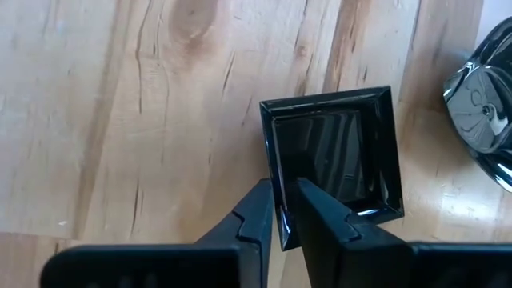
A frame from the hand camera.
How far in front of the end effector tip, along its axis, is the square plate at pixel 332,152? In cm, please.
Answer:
1.3 cm.
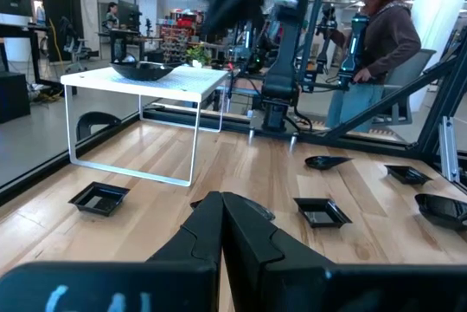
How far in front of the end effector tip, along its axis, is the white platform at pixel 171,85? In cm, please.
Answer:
37.3 cm.
